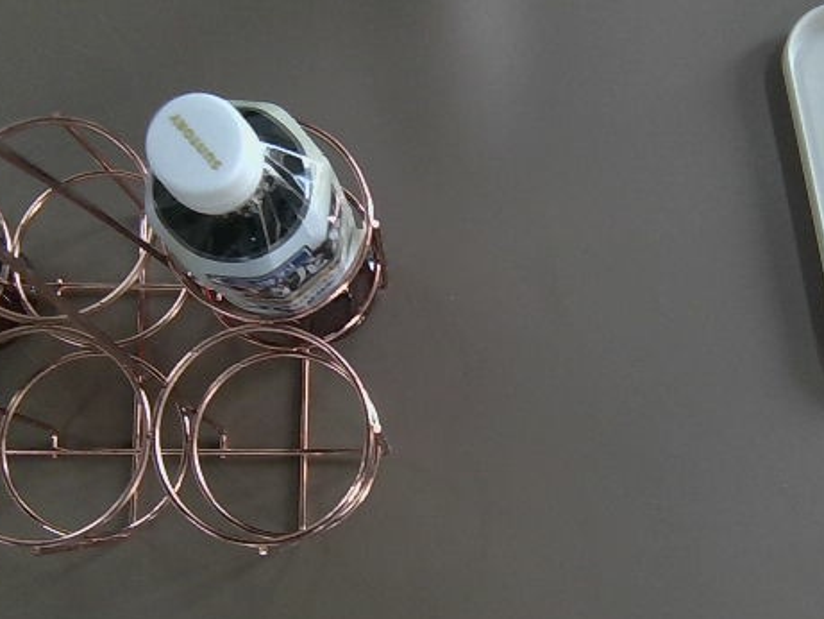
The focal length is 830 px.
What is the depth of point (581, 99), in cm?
46.7
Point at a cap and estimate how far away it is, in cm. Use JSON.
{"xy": [202, 149], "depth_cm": 23.4}
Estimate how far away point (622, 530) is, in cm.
43.3
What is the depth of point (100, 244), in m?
0.450
